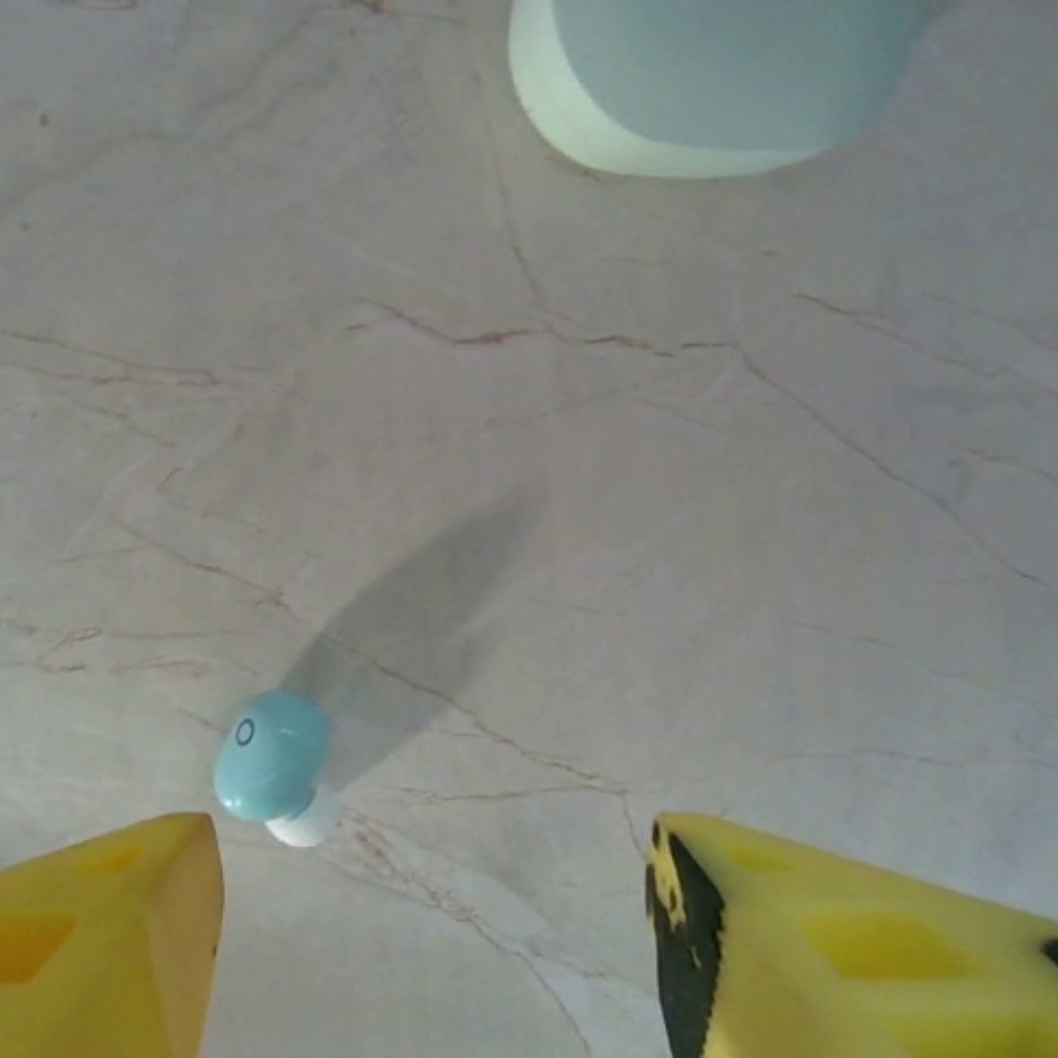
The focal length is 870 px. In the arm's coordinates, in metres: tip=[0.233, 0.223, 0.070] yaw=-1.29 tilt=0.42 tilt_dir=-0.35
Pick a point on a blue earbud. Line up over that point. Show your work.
Blue earbud: at (272, 761)
Going straight down, the gripper lands at: (344, 695)
Gap right in the image ≈ -0.014 m
Gap up in the image ≈ -0.004 m
Image right, in the arm's axes = (cos(yaw), sin(yaw)) = (cos(-1.29), sin(-1.29)) = (0.277, -0.961)
Image up, in the arm's axes = (-sin(yaw), cos(yaw)) = (0.961, 0.277)
Move = gap right × image right + gap up × image up = -0.014 × (0.277, -0.961) + (-0.004) × (0.961, 0.277) = (-0.008, 0.012) m
Target = tip + move = (0.233, 0.223) + (-0.008, 0.012) = (0.225, 0.235) m
Length of the move = √((-0.008)² + 0.012²) = 0.014 m
Lined up before the move (within 0.02 m)? 0.014 < 0.02, so yes
